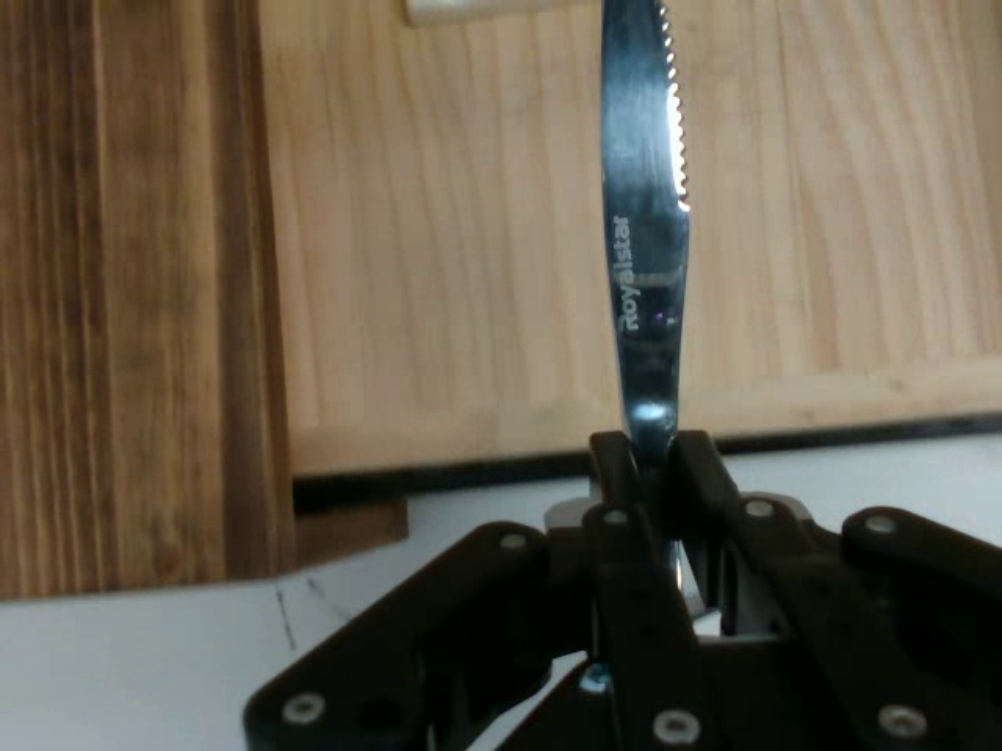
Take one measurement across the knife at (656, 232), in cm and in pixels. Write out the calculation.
Physical size ≈ 1.6 cm
Edges: (605, 234), (687, 231)
Apparent size = √((687 − 605)² + (234 − 231)²) = 82 px
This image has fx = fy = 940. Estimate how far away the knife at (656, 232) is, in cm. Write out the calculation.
Depth = focal length × physical size / apparent size = 940 × 1.6 / 82 = 18.3 cm
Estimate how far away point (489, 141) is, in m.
0.387
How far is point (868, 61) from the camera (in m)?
0.368
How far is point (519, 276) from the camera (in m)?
0.382
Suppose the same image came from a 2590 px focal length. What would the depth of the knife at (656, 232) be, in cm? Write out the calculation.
Depth = focal length × physical size / apparent size = 2590 × 1.6 / 82 = 50.5 cm
